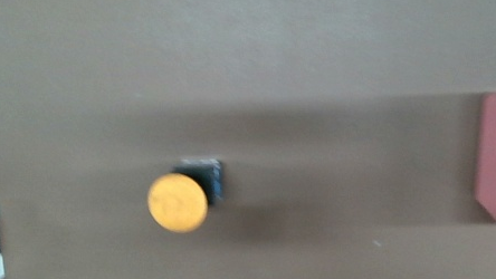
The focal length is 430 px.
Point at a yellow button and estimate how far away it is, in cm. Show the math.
Location: (177, 199)
Edges: (148, 202), (206, 202)
Span in the image = 206 - 148 = 58 px
True span ≈ 3.9 cm
Distance = focal length · true span / span in the image = 430 · 3.9 / 58 = 28.9 cm
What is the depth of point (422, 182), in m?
0.366
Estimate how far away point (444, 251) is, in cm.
37.9
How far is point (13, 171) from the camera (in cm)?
36.3
